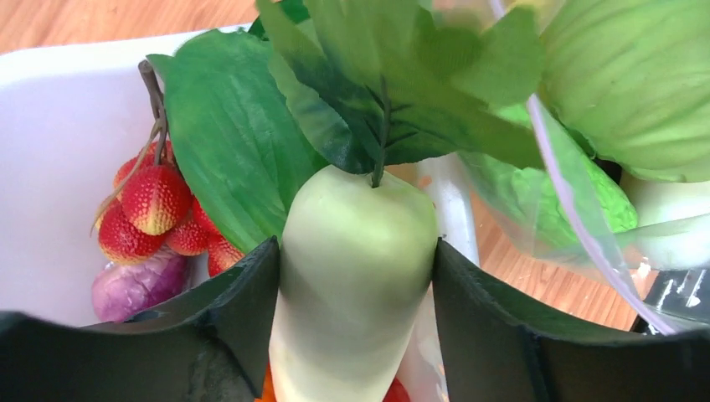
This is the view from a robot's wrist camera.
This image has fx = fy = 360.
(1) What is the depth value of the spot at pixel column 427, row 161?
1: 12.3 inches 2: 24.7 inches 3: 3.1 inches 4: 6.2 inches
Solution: 4
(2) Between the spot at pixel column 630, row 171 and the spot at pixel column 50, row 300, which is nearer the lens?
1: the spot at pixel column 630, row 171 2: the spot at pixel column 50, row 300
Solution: 1
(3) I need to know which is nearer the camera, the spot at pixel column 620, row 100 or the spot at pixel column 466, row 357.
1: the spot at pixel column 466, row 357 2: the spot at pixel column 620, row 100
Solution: 1
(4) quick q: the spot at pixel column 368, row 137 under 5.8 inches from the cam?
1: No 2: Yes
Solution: 2
